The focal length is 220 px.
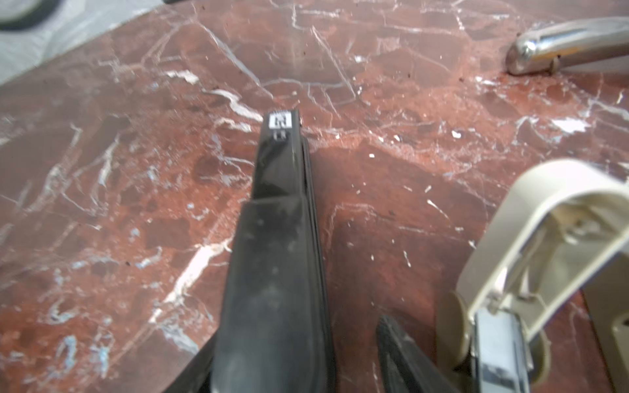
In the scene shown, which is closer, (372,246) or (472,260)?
(472,260)

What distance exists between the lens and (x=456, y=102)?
0.181 m

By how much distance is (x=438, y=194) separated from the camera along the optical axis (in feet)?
0.458

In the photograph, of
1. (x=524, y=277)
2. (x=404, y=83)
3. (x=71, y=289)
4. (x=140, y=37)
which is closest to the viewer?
(x=524, y=277)

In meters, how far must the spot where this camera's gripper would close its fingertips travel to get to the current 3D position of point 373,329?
0.036

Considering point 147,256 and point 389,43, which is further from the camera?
point 389,43

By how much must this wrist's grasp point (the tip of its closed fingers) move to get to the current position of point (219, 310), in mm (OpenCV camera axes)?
(-45, 5, 23)

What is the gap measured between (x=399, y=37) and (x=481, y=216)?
207mm

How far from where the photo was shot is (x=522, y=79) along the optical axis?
0.613ft

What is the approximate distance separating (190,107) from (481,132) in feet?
0.809

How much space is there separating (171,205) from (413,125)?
0.188 m

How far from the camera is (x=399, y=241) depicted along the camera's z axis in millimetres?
126

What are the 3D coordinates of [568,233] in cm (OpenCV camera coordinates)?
(8.1, 1.0, 6.8)

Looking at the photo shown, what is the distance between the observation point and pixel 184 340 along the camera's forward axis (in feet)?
0.367

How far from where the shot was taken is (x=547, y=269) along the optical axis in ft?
0.246

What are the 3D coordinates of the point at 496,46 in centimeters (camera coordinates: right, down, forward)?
(18.5, -13.8, 21.5)

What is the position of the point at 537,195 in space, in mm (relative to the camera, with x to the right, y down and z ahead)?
(65, -1, 62)

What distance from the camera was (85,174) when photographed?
18.0 centimetres

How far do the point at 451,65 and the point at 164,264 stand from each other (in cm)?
27.8

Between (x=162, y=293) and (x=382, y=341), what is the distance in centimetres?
11.8

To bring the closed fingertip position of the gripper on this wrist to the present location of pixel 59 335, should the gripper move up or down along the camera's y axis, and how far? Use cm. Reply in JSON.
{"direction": "down", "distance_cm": 1.9}

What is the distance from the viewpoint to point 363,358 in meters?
0.101

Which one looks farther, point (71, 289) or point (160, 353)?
point (71, 289)

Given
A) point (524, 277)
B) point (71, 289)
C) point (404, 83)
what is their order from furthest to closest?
point (404, 83)
point (71, 289)
point (524, 277)

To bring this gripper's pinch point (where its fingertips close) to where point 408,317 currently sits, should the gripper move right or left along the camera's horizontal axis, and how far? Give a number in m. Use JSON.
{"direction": "right", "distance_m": 0.050}

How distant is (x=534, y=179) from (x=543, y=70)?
199mm

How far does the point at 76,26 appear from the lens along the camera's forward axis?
34.9 cm
